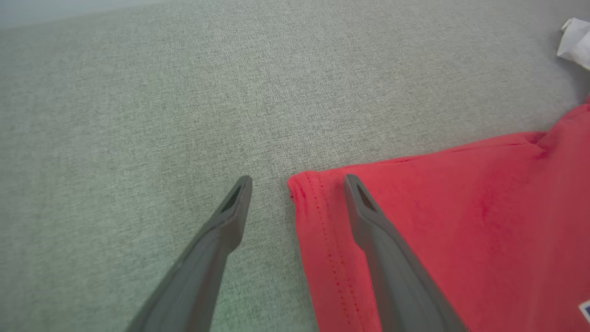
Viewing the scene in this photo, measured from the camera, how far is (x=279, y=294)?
10.1 centimetres

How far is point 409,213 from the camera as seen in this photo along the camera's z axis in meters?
0.117

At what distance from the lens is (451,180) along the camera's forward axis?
0.126 m

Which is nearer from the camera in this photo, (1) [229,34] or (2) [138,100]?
(2) [138,100]

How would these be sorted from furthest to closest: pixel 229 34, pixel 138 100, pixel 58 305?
pixel 229 34 > pixel 138 100 > pixel 58 305

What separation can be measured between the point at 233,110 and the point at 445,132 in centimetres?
13.9

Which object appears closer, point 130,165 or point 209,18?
point 130,165

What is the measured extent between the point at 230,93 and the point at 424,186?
126 mm

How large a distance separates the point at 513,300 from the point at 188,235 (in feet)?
0.536

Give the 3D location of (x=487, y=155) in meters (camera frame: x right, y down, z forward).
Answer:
(0.118, -0.012, 0.134)

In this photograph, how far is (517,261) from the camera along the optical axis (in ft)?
0.369

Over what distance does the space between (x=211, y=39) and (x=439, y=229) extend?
0.188 metres

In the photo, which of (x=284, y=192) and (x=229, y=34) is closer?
(x=284, y=192)

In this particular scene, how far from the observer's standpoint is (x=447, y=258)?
111 millimetres

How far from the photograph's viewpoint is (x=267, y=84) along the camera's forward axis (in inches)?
5.63

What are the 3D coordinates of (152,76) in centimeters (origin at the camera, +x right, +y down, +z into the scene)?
(-9.0, -6.1, 13.5)

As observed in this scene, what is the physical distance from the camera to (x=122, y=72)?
0.442 ft

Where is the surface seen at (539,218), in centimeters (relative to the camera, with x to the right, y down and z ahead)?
(13.9, 2.5, 12.1)

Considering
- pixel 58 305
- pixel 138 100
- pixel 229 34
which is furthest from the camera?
pixel 229 34

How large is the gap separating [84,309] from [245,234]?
74 mm

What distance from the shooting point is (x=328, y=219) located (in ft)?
0.368

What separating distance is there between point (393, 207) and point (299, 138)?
0.211 feet

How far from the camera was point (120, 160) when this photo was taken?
11.3 centimetres
